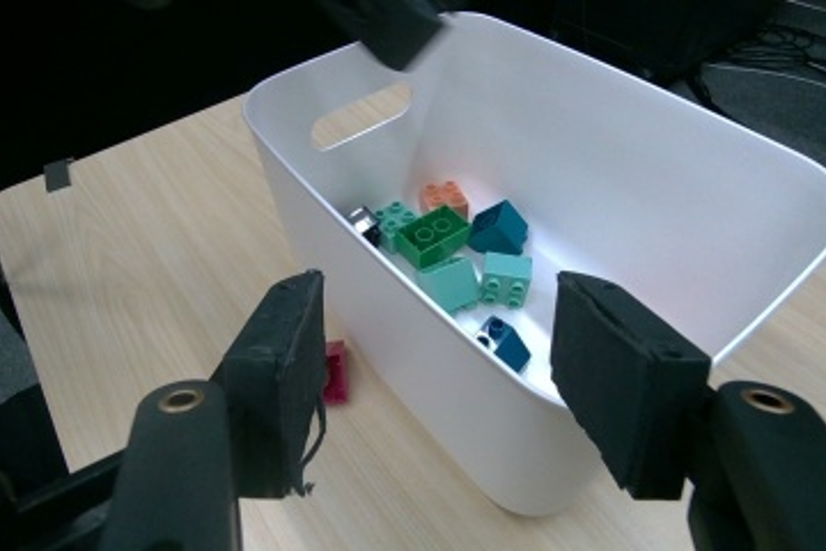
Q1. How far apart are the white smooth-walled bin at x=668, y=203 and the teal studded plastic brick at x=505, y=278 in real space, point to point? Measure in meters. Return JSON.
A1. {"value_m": 0.105}

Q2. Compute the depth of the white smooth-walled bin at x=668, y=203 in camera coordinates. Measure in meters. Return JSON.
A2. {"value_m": 0.283}

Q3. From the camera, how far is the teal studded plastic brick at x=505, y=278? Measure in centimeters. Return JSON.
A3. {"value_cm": 33.1}

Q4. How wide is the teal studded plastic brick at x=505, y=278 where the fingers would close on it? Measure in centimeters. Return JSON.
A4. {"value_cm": 3.1}

